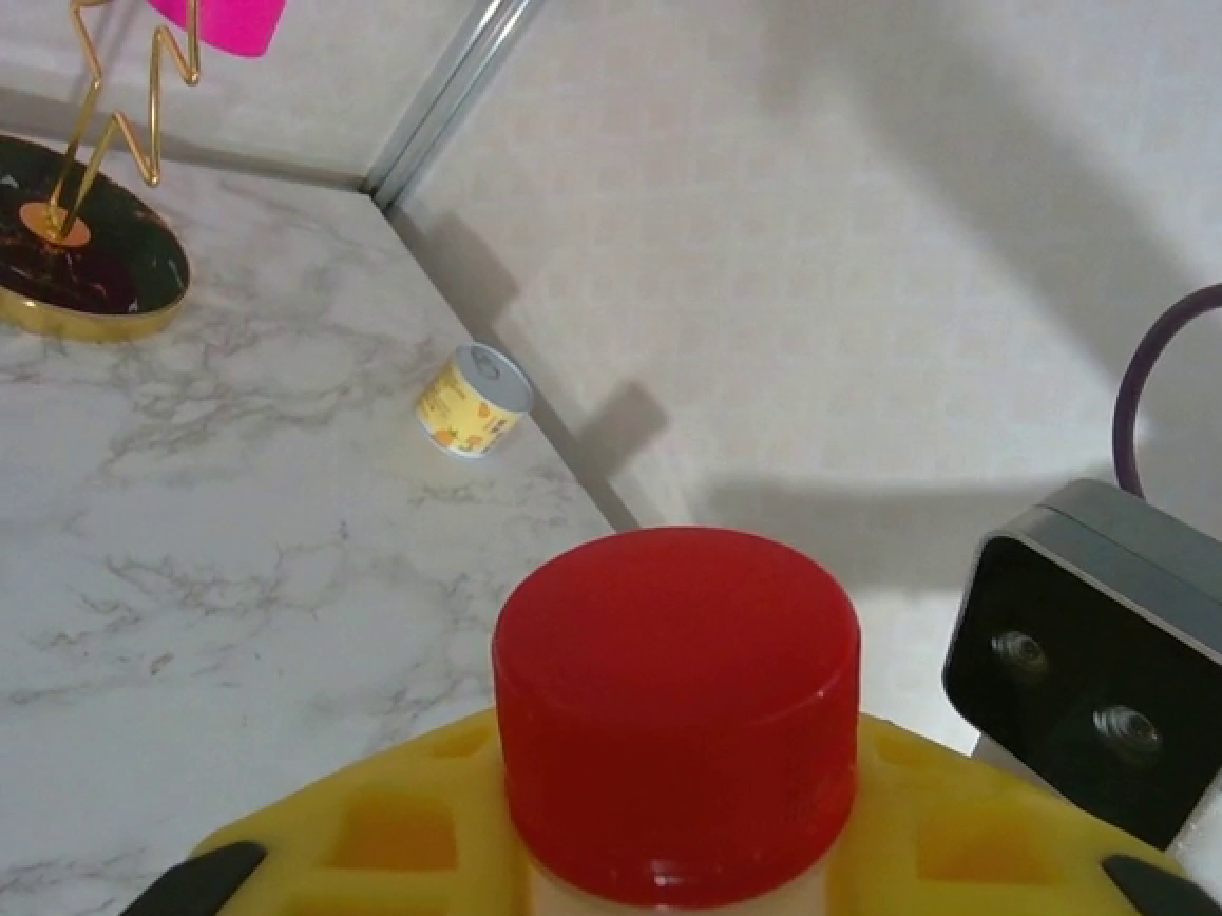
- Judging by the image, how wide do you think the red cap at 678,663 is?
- 29 millimeters
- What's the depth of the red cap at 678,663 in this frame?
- 67 millimeters
